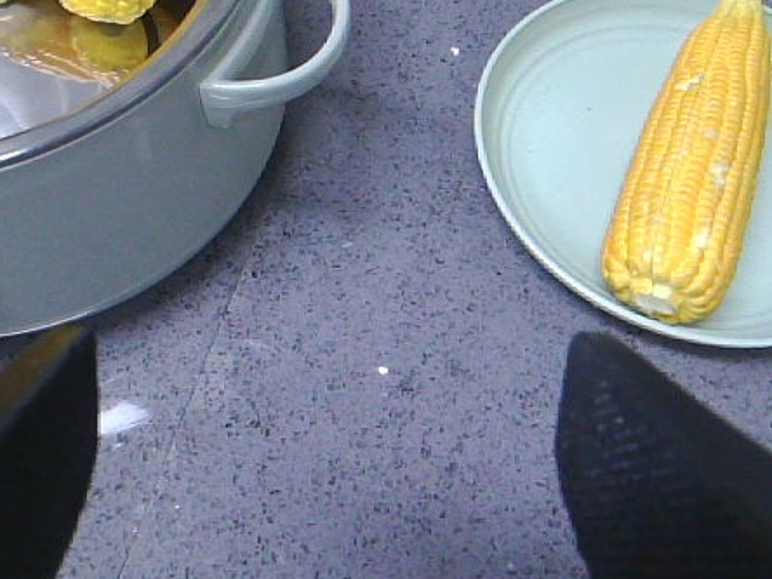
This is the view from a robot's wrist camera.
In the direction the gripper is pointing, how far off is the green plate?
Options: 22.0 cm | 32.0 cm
32.0 cm
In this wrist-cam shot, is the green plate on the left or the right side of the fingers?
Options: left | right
right
